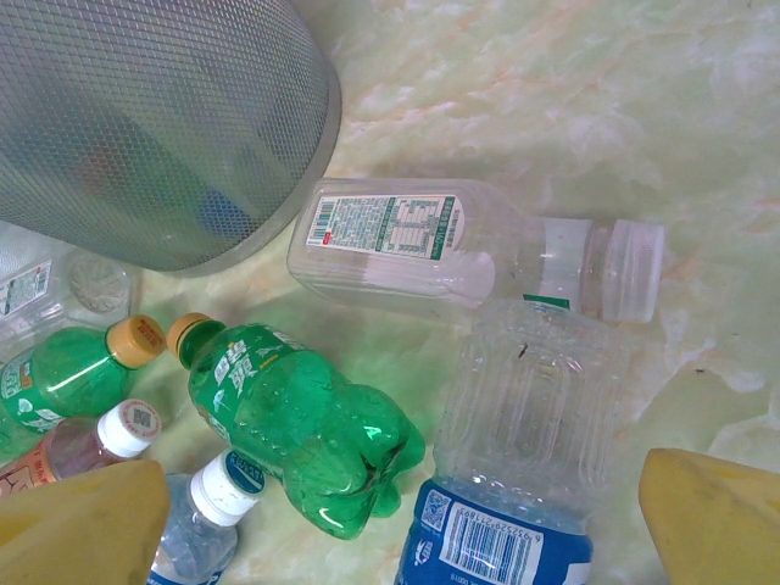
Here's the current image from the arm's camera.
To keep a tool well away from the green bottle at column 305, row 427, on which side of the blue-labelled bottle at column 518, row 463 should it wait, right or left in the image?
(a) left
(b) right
b
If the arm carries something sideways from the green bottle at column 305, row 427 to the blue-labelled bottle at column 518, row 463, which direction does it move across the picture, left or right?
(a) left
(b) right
b
